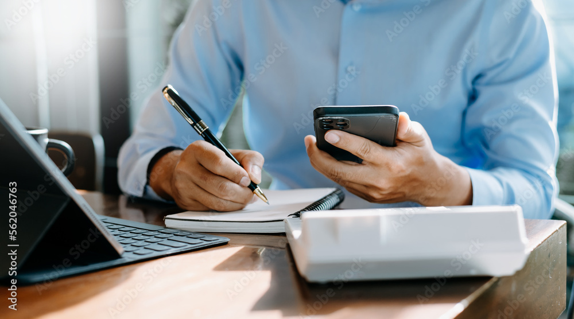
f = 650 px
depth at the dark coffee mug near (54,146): 25.4 in
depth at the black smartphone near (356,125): 21.7 in
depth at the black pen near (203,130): 24.9 in
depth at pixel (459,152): 31.1 in
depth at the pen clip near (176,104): 25.1 in
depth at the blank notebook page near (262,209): 23.4 in
